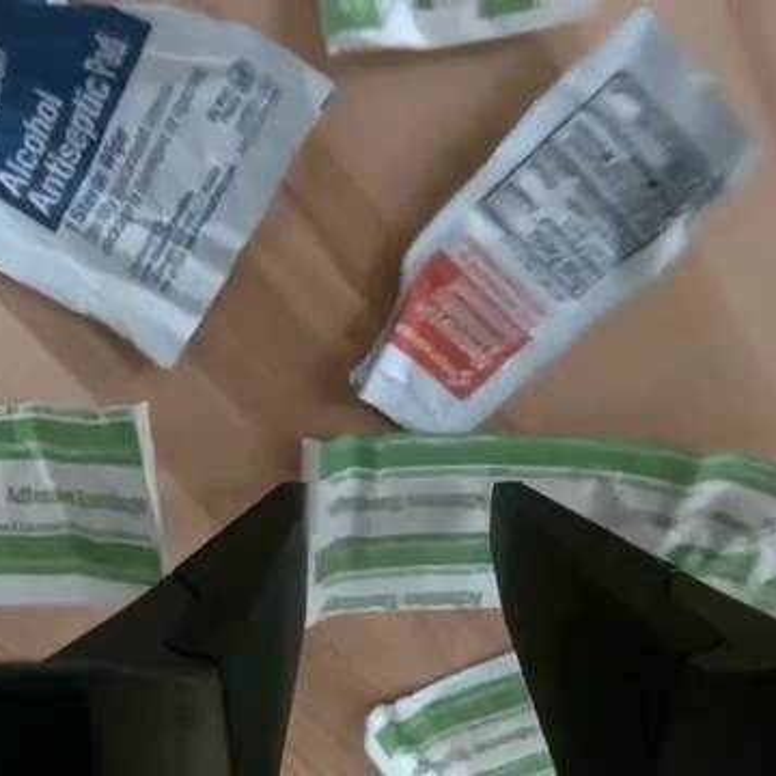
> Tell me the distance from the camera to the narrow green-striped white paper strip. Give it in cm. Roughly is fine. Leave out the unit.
12
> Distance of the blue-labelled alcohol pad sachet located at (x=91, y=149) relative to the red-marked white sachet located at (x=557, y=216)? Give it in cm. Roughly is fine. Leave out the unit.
7
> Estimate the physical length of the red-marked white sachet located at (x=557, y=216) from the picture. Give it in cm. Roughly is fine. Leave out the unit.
7
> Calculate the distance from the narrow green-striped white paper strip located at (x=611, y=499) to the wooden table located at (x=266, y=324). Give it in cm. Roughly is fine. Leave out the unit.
7
